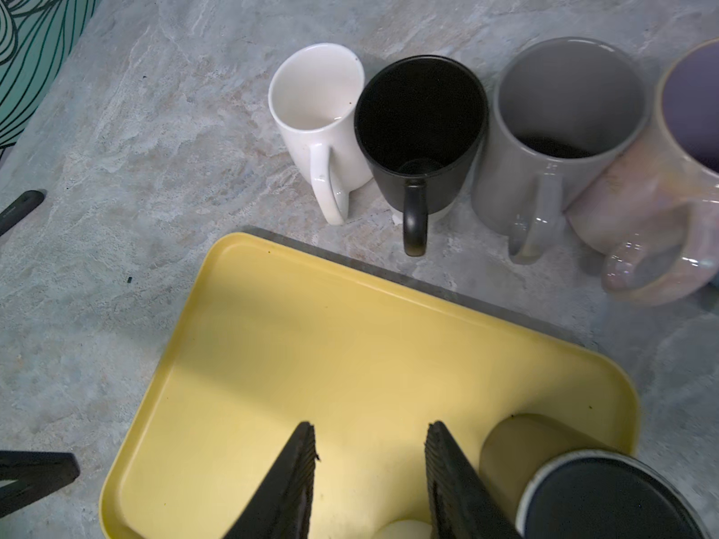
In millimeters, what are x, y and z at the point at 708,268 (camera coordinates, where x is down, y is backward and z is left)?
(0, -148, -178)

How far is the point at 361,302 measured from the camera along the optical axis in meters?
0.28

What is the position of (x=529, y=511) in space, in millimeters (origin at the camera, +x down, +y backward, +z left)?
(104, -139, -78)

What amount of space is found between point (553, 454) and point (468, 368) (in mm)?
100

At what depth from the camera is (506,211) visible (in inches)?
8.66

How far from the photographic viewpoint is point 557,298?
24.6 centimetres

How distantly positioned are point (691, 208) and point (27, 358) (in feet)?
1.90

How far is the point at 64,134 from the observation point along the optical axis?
0.42 meters

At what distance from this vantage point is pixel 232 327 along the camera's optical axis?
0.30 m

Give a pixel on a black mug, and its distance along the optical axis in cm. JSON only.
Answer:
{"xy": [419, 117], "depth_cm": 24.6}

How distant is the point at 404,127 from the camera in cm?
25.2

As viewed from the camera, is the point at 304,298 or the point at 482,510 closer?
the point at 482,510

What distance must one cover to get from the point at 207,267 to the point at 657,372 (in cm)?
39.2

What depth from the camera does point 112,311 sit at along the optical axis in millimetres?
334

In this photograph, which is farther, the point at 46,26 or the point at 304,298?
the point at 46,26

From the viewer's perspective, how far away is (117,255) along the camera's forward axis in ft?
1.15

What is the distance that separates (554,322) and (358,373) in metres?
0.17

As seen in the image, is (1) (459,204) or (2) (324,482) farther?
(1) (459,204)
